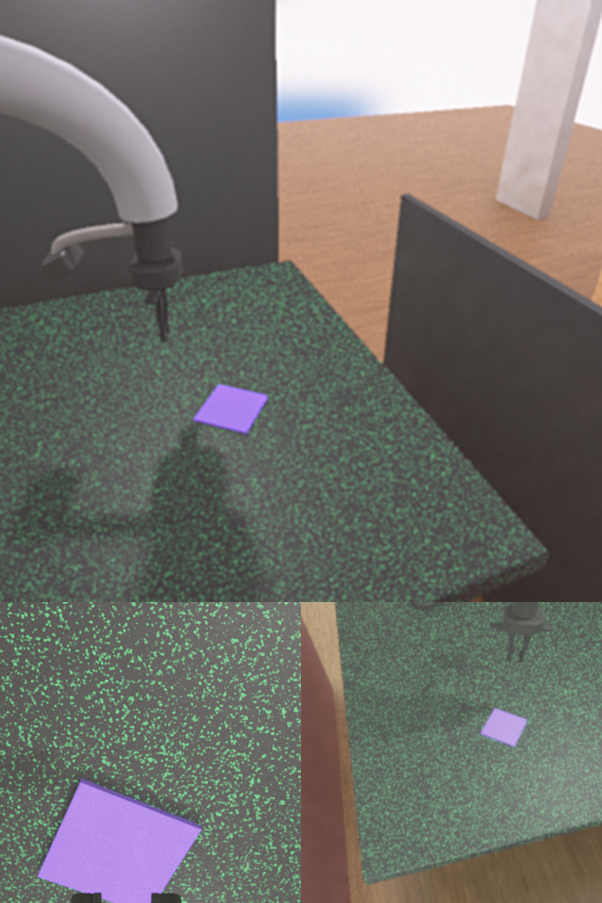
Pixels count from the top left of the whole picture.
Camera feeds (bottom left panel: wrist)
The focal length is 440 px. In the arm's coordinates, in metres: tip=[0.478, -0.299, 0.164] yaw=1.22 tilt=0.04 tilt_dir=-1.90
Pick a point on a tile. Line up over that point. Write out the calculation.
Tile: pixel (116, 846)
Going straight down, the gripper lands at: (138, 734)
Offset right in the picture: about -0.012 m
Offset up in the picture: about -0.072 m
Picture right, in the arm's axes = (cos(yaw), sin(yaw)) = (cos(1.22), sin(1.22)) = (0.344, 0.939)
Picture up, in the arm's axes = (-sin(yaw), cos(yaw)) = (-0.939, 0.344)
Move = offset right * picture right + offset up * picture up = -0.012 * (0.344, 0.939) + (-0.072) * (-0.939, 0.344) = (0.063, -0.036) m
Goal = tip + move = (0.478, -0.299) + (0.063, -0.036) = (0.541, -0.335) m
Distance to move = sqrt(0.063^2 + (-0.036)^2) = 0.073 m
Already lined up (within 0.02 m)? 0.073 >= 0.02, so no
